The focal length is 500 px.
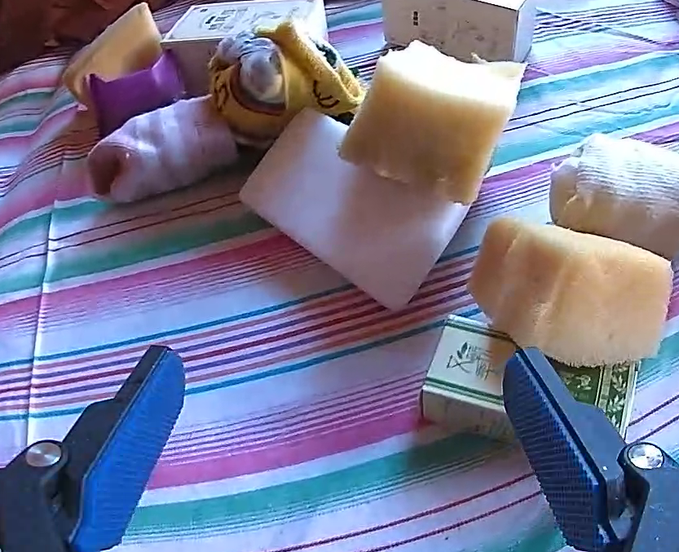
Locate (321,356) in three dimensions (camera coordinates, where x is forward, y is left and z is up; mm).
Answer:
(204, 7, -33)

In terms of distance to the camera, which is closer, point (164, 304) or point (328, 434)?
point (328, 434)

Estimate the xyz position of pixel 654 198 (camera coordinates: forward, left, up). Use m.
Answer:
(0.174, -0.129, 0.028)

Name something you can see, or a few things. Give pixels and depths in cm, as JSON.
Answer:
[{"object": "green box", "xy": [468, 379], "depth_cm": 15.8}, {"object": "white foam block", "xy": [354, 216], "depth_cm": 20.9}]

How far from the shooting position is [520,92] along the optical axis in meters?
0.283

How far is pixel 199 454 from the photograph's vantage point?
18.5 centimetres

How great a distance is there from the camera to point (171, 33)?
0.929 feet

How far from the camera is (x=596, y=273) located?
0.136 m

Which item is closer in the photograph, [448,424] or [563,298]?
[563,298]

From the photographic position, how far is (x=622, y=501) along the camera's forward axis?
67 millimetres

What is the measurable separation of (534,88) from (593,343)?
20.6 cm

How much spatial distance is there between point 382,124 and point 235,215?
0.103 m

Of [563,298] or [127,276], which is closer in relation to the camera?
[563,298]

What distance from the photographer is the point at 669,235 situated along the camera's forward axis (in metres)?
0.173

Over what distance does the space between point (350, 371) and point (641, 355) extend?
0.110 metres

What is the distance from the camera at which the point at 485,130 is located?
0.569ft

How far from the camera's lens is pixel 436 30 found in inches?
11.64

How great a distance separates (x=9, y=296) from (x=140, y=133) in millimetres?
122
